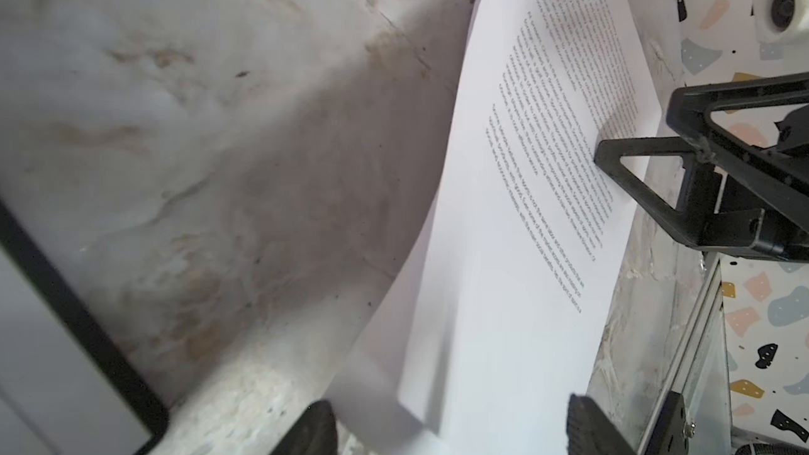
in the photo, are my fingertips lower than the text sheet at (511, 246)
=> yes
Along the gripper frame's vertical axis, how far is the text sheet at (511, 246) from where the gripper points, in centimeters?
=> down 2.6 cm
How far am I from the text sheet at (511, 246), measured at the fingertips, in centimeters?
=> 11.2 cm
